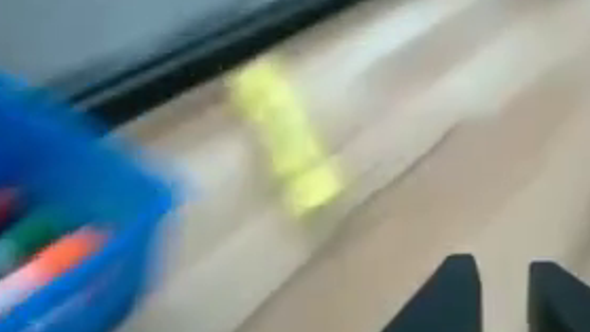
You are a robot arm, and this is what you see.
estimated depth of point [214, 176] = 356 mm.
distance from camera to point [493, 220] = 337 mm.
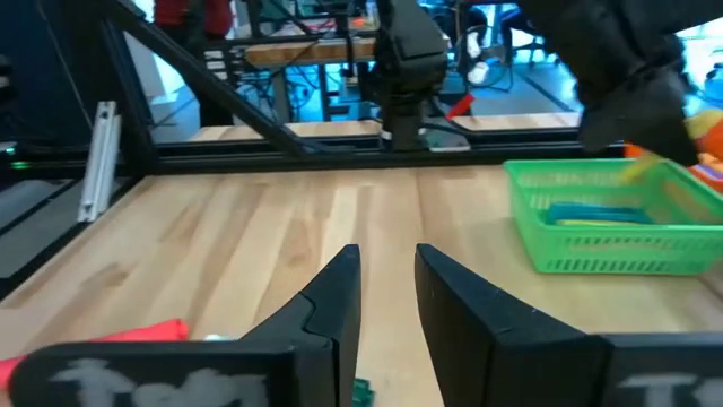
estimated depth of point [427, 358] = 245 mm.
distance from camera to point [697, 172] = 322 mm.
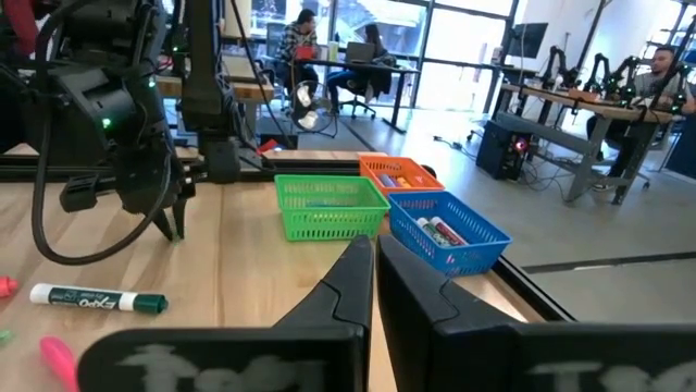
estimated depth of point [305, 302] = 66 mm.
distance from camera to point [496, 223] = 2473 mm.
